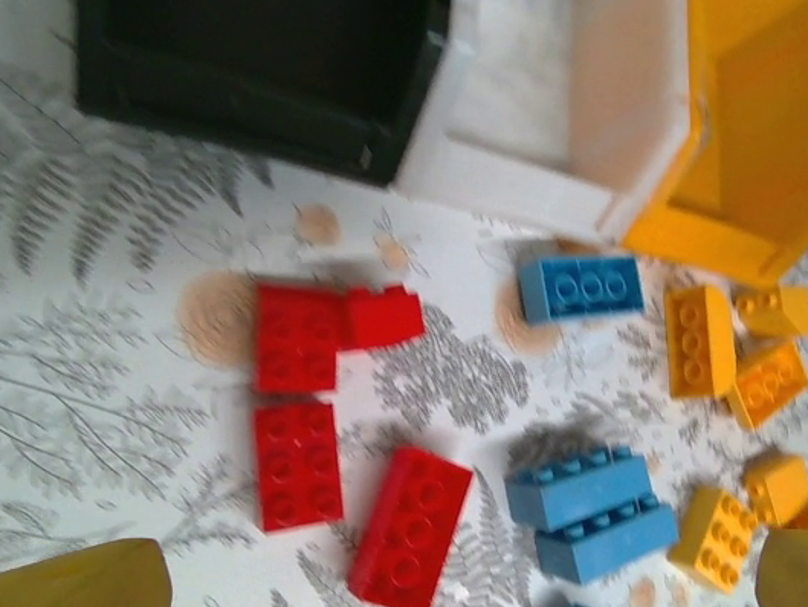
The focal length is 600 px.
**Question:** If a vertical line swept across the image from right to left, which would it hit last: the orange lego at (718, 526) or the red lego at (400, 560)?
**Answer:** the red lego

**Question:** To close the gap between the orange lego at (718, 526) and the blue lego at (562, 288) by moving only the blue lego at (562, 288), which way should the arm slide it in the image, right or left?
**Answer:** right

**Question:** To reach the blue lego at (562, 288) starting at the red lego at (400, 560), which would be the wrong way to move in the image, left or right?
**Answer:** left

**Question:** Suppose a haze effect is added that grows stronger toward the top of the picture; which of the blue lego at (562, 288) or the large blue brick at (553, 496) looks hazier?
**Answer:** the blue lego

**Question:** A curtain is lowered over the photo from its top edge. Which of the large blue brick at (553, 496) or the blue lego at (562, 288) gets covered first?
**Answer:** the blue lego

